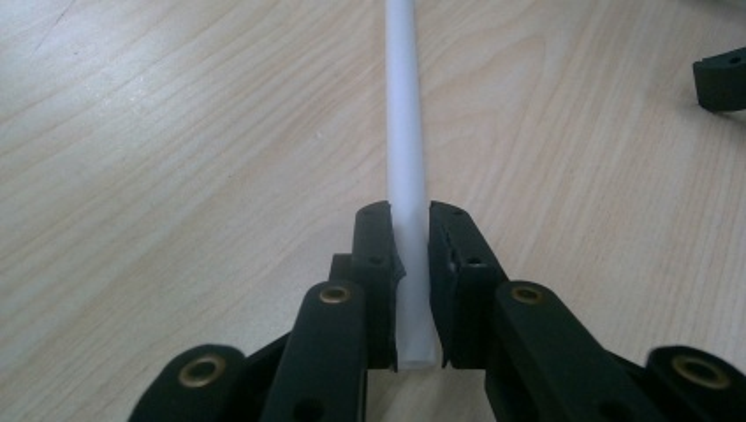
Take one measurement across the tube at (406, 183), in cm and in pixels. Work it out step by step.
Real size ≈ 1.1 cm
Opposite edges: (388, 185), (424, 183)
Apparent size = √((424 − 388)² + (185 − 183)²) = 36 px
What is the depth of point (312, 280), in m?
0.108
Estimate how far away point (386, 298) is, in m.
0.075
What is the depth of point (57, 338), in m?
0.097
